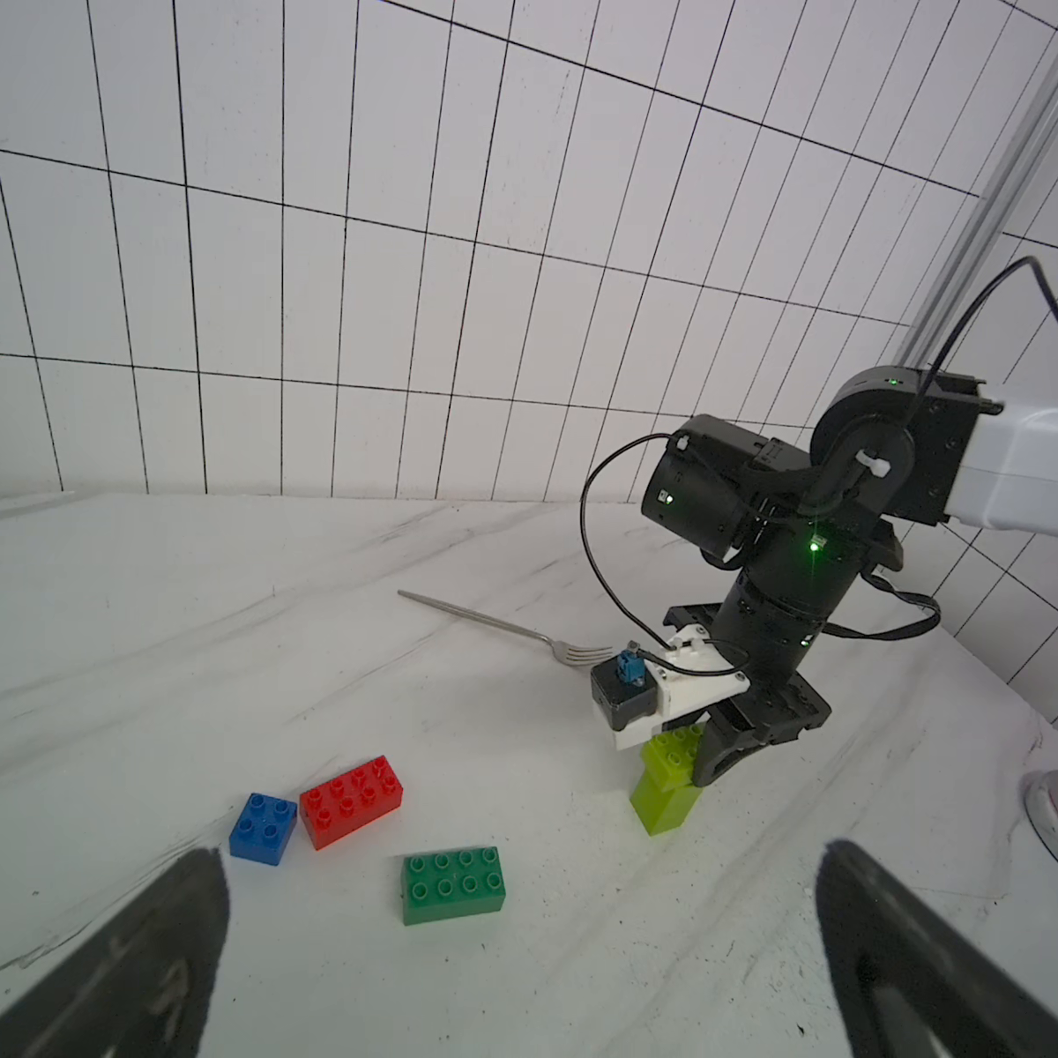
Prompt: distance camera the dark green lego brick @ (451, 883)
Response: The camera is 14.4 in from the dark green lego brick @ (451, 883).

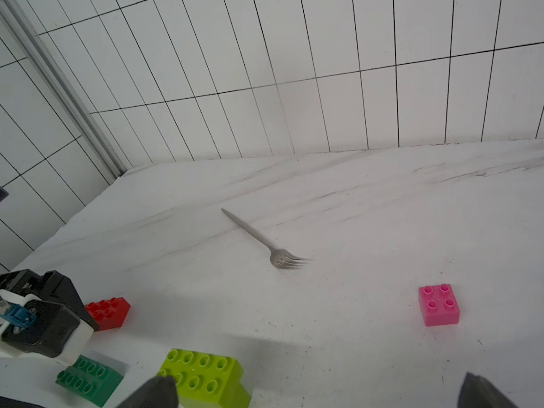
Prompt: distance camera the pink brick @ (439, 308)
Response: The camera is 11.4 in from the pink brick @ (439, 308).

